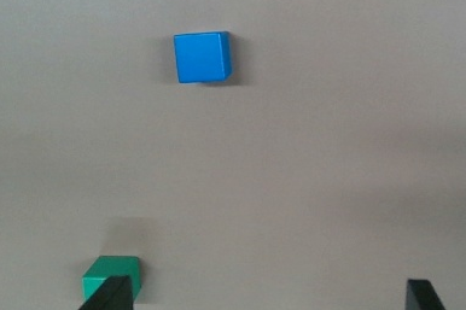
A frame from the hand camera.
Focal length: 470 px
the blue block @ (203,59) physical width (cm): 5.5
